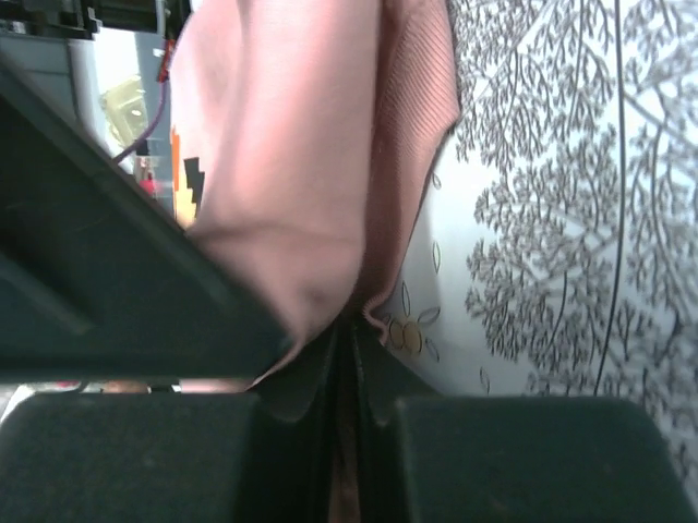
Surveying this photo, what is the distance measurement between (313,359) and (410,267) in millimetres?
40

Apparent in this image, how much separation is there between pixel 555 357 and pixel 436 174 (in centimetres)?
5.1

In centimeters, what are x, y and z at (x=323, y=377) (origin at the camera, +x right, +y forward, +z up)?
(-0.5, 8.8, -2.3)

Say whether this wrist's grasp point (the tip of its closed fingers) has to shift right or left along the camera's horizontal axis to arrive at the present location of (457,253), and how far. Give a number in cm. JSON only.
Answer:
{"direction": "right", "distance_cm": 2.8}

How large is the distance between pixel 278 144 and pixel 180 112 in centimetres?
12.0

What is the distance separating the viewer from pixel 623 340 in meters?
0.072

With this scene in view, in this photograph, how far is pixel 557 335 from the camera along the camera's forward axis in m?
0.083

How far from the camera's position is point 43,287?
2.93 inches

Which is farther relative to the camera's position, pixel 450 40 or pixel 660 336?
pixel 450 40

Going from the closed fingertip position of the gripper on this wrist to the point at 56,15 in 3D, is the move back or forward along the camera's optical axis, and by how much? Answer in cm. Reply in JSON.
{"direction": "forward", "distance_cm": 16.4}

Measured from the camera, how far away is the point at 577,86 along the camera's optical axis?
7.4 centimetres

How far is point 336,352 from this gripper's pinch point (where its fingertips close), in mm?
35

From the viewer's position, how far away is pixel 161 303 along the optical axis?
0.262ft

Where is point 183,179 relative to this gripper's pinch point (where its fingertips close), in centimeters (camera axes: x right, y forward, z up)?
(-7.7, 5.2, 6.0)

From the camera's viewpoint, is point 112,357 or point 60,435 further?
point 112,357

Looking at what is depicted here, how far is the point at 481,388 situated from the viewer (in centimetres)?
10.3

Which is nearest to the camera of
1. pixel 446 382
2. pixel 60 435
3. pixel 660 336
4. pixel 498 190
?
pixel 60 435

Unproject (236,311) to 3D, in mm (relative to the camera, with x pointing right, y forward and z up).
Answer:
(-22, 84, -9)

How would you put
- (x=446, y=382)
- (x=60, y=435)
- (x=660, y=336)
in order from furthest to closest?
(x=446, y=382) → (x=660, y=336) → (x=60, y=435)

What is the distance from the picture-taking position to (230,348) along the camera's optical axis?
8.4 cm

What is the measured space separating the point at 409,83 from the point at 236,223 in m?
0.056

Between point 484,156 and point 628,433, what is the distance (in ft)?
0.238

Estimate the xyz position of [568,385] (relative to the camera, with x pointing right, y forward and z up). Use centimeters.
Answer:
(4.2, 8.2, -2.3)

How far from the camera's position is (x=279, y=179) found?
0.328 ft

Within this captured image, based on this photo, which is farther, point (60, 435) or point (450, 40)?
point (450, 40)

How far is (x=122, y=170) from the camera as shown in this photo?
75 millimetres

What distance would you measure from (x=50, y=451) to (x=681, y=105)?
0.084 meters
